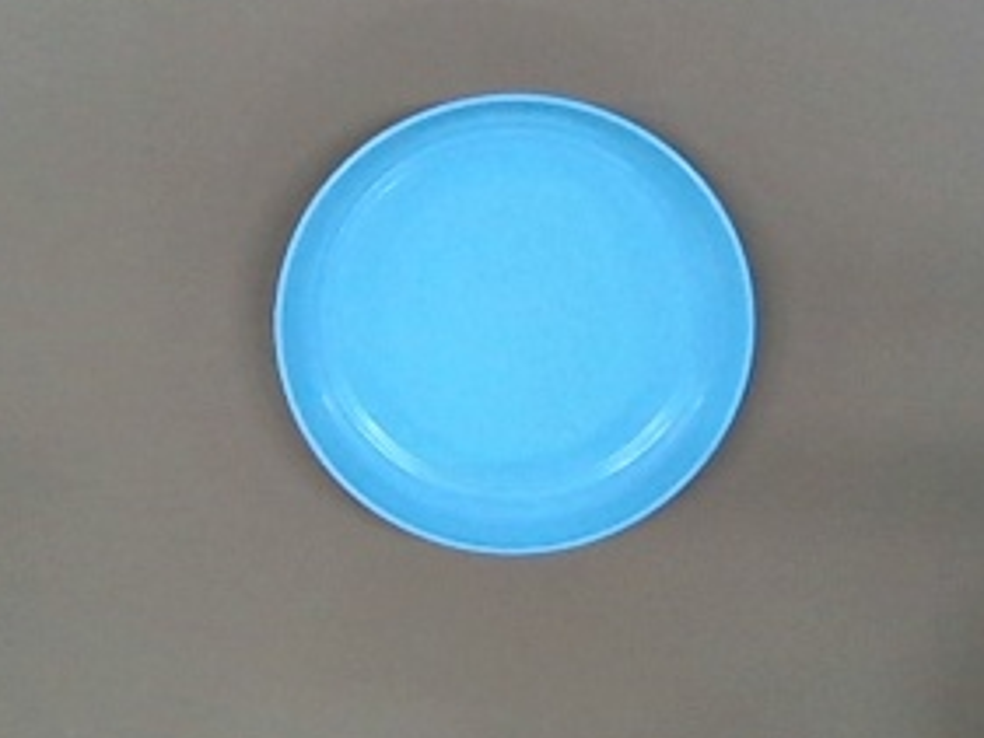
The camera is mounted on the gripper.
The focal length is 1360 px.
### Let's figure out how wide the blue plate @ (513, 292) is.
around 19.9 centimetres

